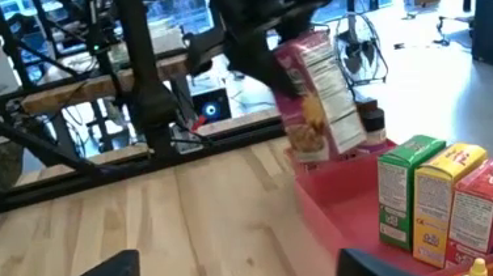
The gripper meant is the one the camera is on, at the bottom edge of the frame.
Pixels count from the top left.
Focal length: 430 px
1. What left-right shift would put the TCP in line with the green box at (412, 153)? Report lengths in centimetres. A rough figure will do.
22 cm right.
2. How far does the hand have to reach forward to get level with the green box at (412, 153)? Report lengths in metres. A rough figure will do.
Roughly 0.37 m.
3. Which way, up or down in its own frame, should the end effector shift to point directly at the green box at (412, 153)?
Down.
